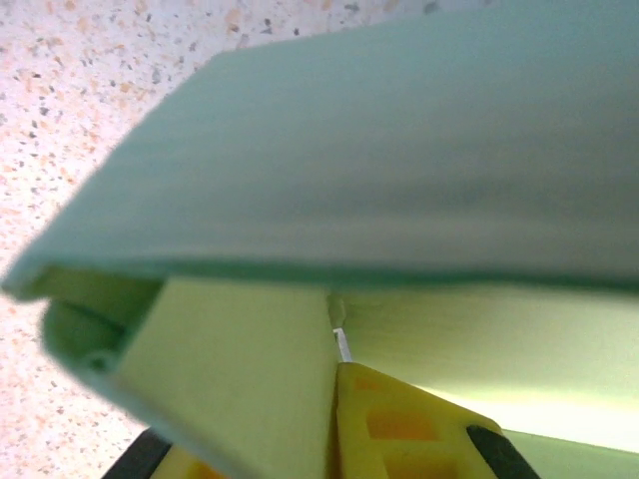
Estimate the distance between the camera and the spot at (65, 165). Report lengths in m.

approximately 0.140 metres

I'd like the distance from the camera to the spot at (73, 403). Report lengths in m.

approximately 0.182 metres

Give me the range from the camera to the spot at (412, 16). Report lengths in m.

approximately 0.085 metres

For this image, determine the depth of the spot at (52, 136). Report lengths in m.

approximately 0.138 metres

